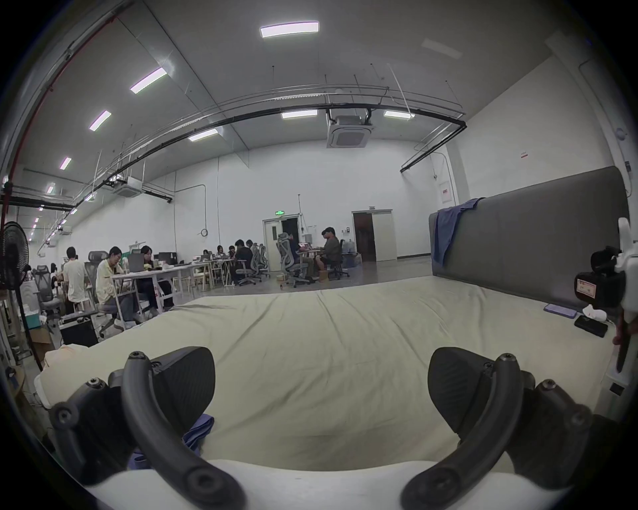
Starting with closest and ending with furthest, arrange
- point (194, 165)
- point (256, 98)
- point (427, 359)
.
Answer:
point (427, 359) < point (256, 98) < point (194, 165)

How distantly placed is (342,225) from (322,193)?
1513mm

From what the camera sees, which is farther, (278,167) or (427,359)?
(278,167)

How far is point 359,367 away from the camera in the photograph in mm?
433

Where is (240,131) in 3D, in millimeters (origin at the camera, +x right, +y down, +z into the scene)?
(-2911, -4566, 5631)

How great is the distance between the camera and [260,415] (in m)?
0.278

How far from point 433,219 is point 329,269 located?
144.02 inches

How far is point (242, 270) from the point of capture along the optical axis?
463.5 centimetres

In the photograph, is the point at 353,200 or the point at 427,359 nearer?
the point at 427,359

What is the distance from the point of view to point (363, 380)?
38.0cm

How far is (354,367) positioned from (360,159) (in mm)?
8194

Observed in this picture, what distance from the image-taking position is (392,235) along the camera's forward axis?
24.127 ft

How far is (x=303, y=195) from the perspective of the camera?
283.08 inches

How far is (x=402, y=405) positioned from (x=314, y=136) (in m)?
8.326

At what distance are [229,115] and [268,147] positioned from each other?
2.774m

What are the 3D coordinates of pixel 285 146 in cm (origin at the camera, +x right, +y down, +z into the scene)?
(-144.2, -463.3, 708.3)

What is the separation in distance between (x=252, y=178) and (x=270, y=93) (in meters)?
3.909

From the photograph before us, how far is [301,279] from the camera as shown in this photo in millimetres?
4286

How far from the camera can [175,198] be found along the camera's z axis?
6.965 meters

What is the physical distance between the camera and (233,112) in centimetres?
431.3

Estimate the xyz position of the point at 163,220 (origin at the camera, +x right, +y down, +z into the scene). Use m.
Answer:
(-7.423, -1.674, 6.969)

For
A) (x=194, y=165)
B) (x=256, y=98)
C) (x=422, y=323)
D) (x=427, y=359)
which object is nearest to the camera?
(x=427, y=359)

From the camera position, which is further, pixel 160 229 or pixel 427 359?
pixel 160 229
